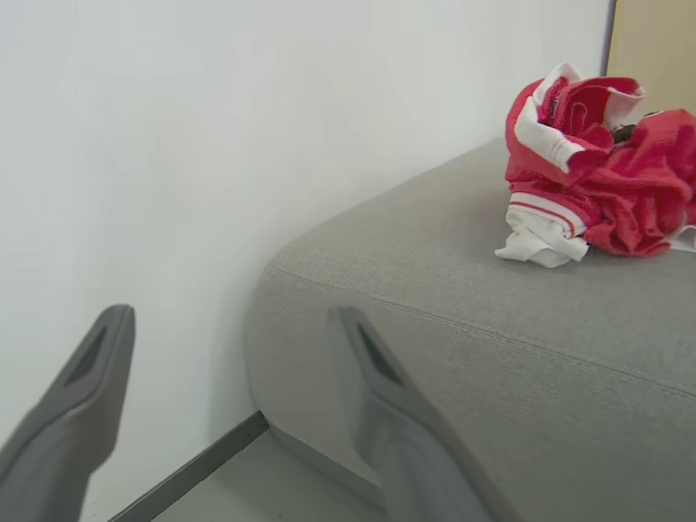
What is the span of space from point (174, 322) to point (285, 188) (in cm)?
23.4

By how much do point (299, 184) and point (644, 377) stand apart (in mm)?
445

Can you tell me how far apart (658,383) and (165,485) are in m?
0.556

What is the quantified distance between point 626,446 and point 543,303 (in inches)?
4.52

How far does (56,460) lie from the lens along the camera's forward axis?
0.059 m

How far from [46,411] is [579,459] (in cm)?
41.5

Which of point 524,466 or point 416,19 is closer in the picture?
point 524,466

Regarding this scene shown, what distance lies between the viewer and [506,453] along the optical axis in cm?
43.2

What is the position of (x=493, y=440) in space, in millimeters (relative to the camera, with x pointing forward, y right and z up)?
(436, 116, -147)

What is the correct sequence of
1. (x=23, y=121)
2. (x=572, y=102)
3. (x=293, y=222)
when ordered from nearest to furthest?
(x=23, y=121) < (x=572, y=102) < (x=293, y=222)

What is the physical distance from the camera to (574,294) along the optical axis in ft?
1.441

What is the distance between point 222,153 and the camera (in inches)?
22.20

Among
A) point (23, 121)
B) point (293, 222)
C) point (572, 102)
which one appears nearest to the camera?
point (23, 121)

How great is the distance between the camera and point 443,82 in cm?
92.7

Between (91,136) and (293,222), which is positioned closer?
(91,136)

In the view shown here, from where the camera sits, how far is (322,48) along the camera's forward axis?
2.135ft

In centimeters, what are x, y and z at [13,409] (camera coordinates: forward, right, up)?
(42.8, -32.6, -14.9)

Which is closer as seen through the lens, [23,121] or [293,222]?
[23,121]

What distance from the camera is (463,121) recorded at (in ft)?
3.385

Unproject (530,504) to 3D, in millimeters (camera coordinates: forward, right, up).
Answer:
(434, 144, -197)

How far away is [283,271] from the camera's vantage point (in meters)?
0.569

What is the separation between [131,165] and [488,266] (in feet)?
1.183

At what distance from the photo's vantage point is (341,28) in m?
0.669
